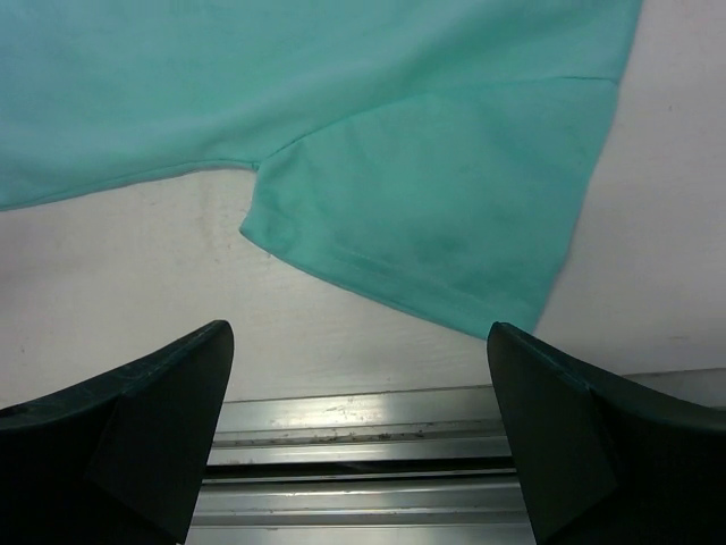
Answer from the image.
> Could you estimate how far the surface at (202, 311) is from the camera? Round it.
26 centimeters.
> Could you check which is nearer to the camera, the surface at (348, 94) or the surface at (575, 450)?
The surface at (575, 450).
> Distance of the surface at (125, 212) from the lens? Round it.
28 centimeters.
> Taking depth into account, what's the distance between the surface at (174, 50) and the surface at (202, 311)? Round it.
16 centimeters.
